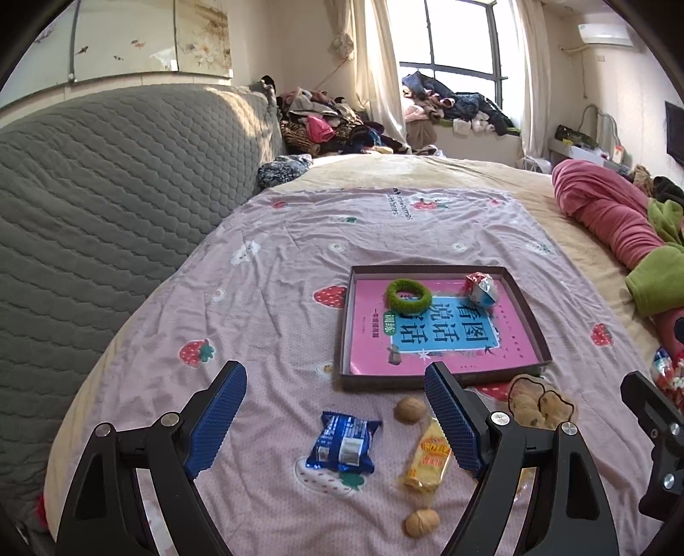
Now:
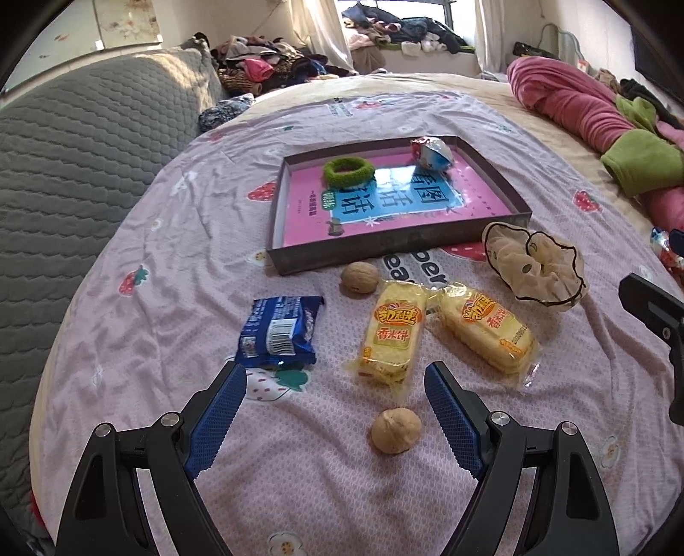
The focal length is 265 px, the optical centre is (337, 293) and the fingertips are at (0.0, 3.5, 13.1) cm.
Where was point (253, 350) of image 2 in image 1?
[325, 457]
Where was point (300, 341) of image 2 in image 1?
[365, 457]
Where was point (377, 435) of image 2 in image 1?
[410, 525]
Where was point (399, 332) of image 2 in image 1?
[437, 460]
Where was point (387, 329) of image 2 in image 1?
[429, 458]
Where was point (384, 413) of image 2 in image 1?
[418, 512]
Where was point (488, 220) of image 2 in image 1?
[516, 371]
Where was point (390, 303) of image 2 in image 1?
[433, 438]
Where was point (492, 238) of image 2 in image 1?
[516, 389]
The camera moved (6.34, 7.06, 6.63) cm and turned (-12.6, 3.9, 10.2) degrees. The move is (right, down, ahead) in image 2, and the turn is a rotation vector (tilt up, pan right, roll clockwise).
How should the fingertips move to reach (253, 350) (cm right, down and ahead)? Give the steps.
Same point in image 1: (325, 457)
Lens distortion: too large to triangulate
Depth by eye ≈ 20.2 cm
Right of the camera ≈ -6.8 cm
Down from the camera ≈ 4.6 cm
Offset = (right, down, depth) - fingertips = (-6.8, 4.6, 20.2) - (0.0, 3.5, 13.1) = (-6.8, 1.1, 7.1) cm
If I closed now, would that point be between the fingertips? no
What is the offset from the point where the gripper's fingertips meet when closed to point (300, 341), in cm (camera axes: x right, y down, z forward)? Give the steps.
Same point in image 1: (365, 457)
Lens distortion: too large to triangulate
Depth by eye ≈ 19.8 cm
Right of the camera = (x - centre x) × depth / focal length = (300 - 337) × 19.8 / 265 = -2.8 cm
Down from the camera = (y - centre y) × depth / focal length = (341 - 293) × 19.8 / 265 = 3.6 cm
Offset = (right, down, depth) - fingertips = (-2.8, 3.6, 19.8) - (0.0, 3.5, 13.1) = (-2.8, 0.1, 6.7) cm
If I closed now, would that point be between the fingertips? no
